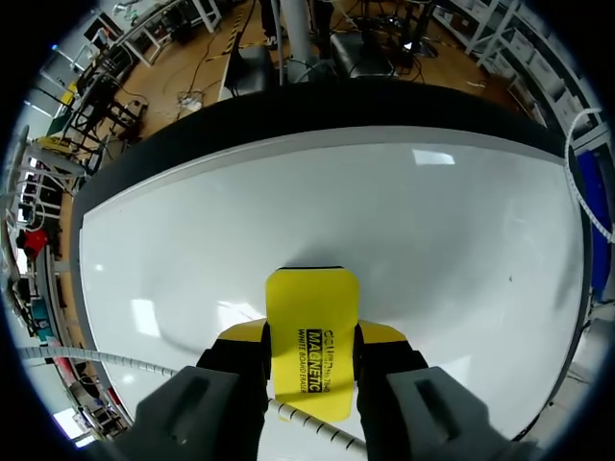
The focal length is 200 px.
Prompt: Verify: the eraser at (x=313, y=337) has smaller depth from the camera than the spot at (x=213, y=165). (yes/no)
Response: Yes.

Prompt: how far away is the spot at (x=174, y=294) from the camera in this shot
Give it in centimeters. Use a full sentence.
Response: Measured from the camera, the spot at (x=174, y=294) is 13.8 cm away.

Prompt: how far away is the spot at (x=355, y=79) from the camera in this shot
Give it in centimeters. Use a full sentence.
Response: Looking through the camera, the spot at (x=355, y=79) is about 14.5 cm away.

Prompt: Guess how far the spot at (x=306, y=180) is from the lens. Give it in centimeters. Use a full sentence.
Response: The spot at (x=306, y=180) lies at roughly 13.6 cm from the camera.

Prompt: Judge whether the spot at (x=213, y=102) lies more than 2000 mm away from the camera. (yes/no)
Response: No.

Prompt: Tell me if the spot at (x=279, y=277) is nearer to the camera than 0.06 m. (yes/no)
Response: No.

